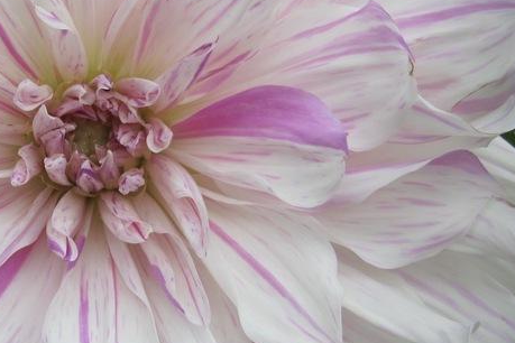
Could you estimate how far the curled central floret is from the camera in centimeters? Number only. 45.1
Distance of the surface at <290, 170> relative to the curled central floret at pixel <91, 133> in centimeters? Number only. 6.9
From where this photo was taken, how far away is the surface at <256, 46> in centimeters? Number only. 41.8
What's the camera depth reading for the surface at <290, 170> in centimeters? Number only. 40.5
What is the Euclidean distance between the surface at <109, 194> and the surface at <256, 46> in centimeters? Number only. 6.3
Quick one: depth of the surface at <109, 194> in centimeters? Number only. 44.9
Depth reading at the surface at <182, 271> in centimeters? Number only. 42.6
